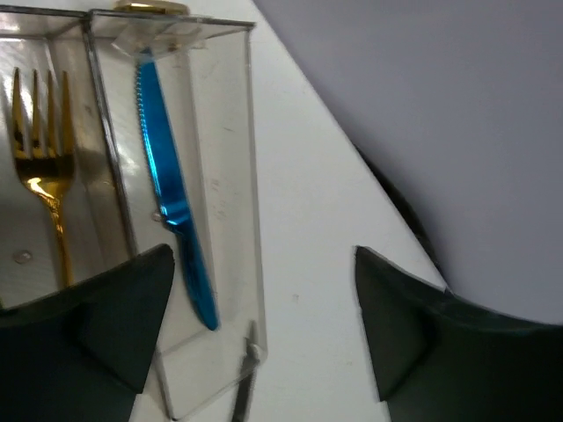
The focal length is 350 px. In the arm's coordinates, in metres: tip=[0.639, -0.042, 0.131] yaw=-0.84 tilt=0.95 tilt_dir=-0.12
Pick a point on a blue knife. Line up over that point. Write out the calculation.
Blue knife: pixel (171, 189)
Spot straight below the gripper: (143, 203)
Error right in the picture ≈ 0.019 m
Error up in the picture ≈ 0.007 m
Picture right, in the arm's axes = (cos(yaw), sin(yaw)) = (cos(-0.84), sin(-0.84)) = (0.667, -0.745)
Picture up, in the arm's axes = (-sin(yaw), cos(yaw)) = (0.745, 0.667)
Move = error right × picture right + error up × picture up = 0.019 × (0.667, -0.745) + 0.007 × (0.745, 0.667) = (0.018, -0.009) m
Target = tip + move = (0.639, -0.042) + (0.018, -0.009) = (0.657, -0.051) m
Length of the move = √(0.018² + (-0.009)²) = 0.02012 m
Lined up already (within 0.02 m)? 0.02012 ≥ 0.02, so no
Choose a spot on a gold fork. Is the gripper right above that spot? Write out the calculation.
Gold fork: pixel (46, 176)
Spot straight below the gripper: (143, 203)
Error right in the picture ≈ -0.052 m
Error up in the picture ≈ 0.027 m
Picture right, in the arm's axes = (cos(yaw), sin(yaw)) = (cos(-0.84), sin(-0.84)) = (0.667, -0.745)
Picture up, in the arm's axes = (-sin(yaw), cos(yaw)) = (0.745, 0.667)
Move = error right × picture right + error up × picture up = -0.052 × (0.667, -0.745) + 0.027 × (0.745, 0.667) = (-0.015, 0.057) m
Target = tip + move = (0.639, -0.042) + (-0.015, 0.057) = (0.624, 0.015) m
Length of the move = √((-0.015)² + 0.057²) = 0.059 m
Lined up (within 0.02 m)? 0.059 ≥ 0.02, so no
